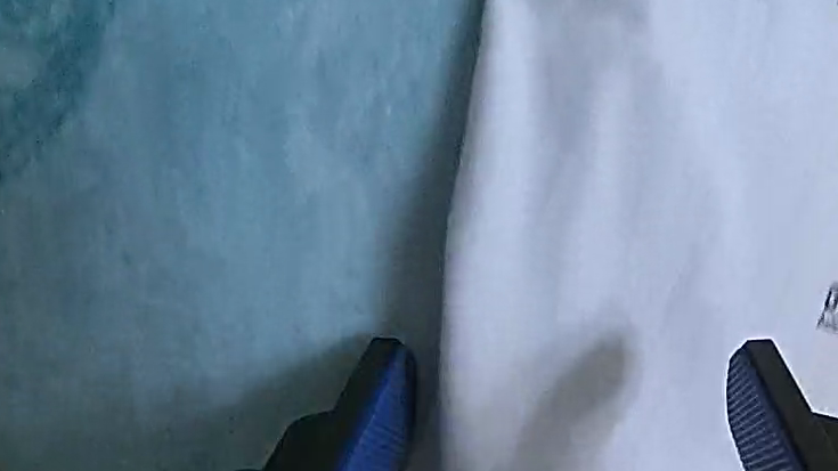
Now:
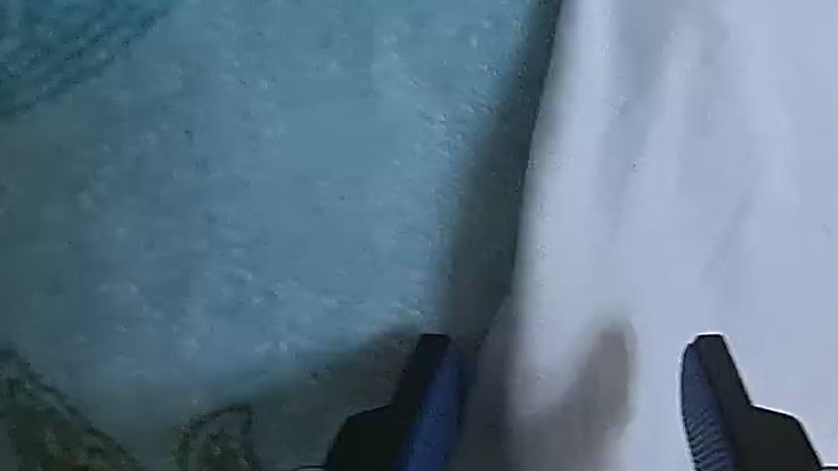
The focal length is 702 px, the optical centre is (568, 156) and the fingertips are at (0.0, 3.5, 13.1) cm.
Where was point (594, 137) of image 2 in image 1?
[521, 199]
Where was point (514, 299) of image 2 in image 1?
[447, 372]
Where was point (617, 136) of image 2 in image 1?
[546, 195]
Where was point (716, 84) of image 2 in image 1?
[654, 128]
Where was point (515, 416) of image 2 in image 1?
out of view
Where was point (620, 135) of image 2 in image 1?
[550, 194]
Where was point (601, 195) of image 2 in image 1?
[534, 260]
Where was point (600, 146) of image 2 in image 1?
[528, 208]
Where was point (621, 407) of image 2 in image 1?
[573, 468]
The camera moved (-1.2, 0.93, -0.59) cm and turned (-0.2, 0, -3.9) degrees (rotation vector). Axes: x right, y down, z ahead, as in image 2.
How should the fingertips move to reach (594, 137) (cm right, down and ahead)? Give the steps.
Match in image 1: (521, 199)
Lens distortion: small
With the camera's turn undone = (521, 199) rotated by (0.2, 0, 3.9) degrees = (518, 193)
Disparity in x = 518 - 594 = -76 px
Pixels from centre = 518 - 568 = -50 px
Depth = (focal length · move right - pixels from centre · move ahead) / disparity = (702 · (-1.2) - (-50) · (-0.59)) / (-76) = (-842.4 - 29.5) / (-76) = -871.9 / (-76) = 11.5 cm
Right of the camera = (x - centre x) · depth / focal length = (594 - 568) · 11.5 / 702 = 0.4 cm
Down from the camera = (y - centre y) · depth / focal length = (137 - 156) · 11.5 / 702 = -0.3 cm
From the fingertips = (right, down, depth) - fingertips = (0.4, -0.3, 11.5) - (0.0, 3.5, 13.1) = (0.4, -3.8, -1.6) cm
Between the fingers? no
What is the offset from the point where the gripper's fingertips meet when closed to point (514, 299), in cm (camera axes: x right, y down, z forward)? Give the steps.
Match in image 1: (447, 372)
Lens distortion: small
With the camera's turn undone = (447, 372) rotated by (0.2, 0, 3.9) degrees = (433, 361)
Disparity in x = 433 - 514 = -81 px
Pixels from centre = 433 - 568 = -135 px
Depth = (focal length · move right - pixels from centre · move ahead) / disparity = (702 · (-1.2) - (-135) · (-0.59)) / (-81) = (-842.4 - 79.65) / (-81) = -922.05 / (-81) = 11.4 cm
Right of the camera = (x - centre x) · depth / focal length = (514 - 568) · 11.4 / 702 = -0.9 cm
Down from the camera = (y - centre y) · depth / focal length = (299 - 156) · 11.4 / 702 = 2.3 cm
From the fingertips = (right, down, depth) - fingertips = (-0.9, 2.3, 11.4) - (0.0, 3.5, 13.1) = (-0.9, -1.2, -1.7) cm
Between the fingers? maybe
